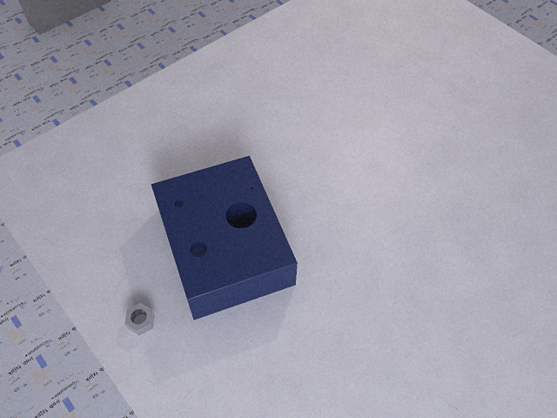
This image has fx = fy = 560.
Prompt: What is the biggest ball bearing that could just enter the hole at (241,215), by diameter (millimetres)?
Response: About 48 mm.

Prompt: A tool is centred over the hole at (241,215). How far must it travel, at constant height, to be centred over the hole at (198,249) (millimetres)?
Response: About 87 mm.

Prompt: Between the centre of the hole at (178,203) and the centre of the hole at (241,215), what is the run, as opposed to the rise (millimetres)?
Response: About 101 mm.

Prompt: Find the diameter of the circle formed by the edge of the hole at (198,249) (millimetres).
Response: About 26 mm.

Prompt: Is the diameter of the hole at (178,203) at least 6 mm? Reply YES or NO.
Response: YES.

